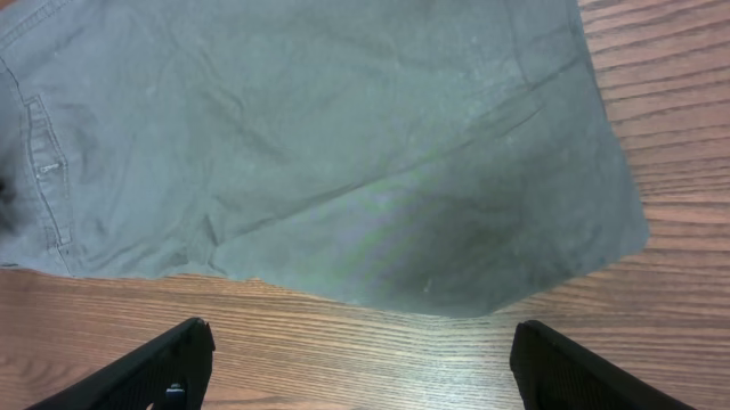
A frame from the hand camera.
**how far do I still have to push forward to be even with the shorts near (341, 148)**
Roughly 0.189 m.

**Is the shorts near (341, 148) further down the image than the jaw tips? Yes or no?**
No.

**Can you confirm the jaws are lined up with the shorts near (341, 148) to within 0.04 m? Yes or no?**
Yes.

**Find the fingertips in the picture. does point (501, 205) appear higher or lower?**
Higher.

